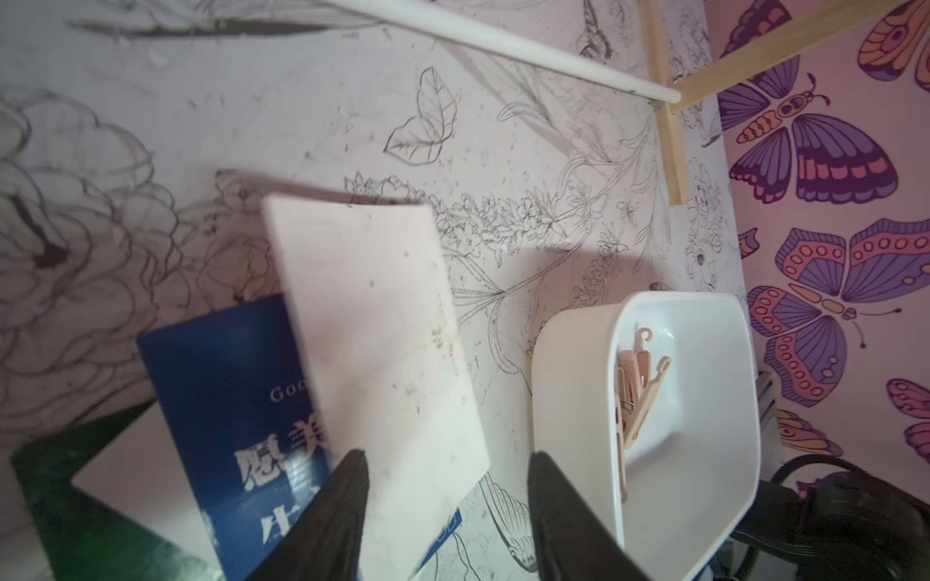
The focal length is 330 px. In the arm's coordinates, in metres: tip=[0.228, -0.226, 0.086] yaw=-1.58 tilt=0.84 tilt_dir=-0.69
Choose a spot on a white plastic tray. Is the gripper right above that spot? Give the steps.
White plastic tray: pixel (692, 458)
Spot straight below the gripper: (368, 421)
Error right in the image ≈ 0.321 m
Error up in the image ≈ -0.073 m
Image right, in the arm's axes = (cos(yaw), sin(yaw)) = (cos(-1.58), sin(-1.58)) = (-0.009, -1.000)
Image up, in the arm's axes = (-sin(yaw), cos(yaw)) = (1.000, -0.009)
Move = error right × image right + error up × image up = 0.321 × (-0.009, -1.000) + (-0.073) × (1.000, -0.009) = (-0.076, -0.320) m
Target = tip + move = (0.228, -0.226) + (-0.076, -0.320) = (0.152, -0.546) m
Length of the move = √((-0.076)² + (-0.320)²) = 0.329 m
Lined up (within 0.02 m)? 0.329 ≥ 0.02, so no
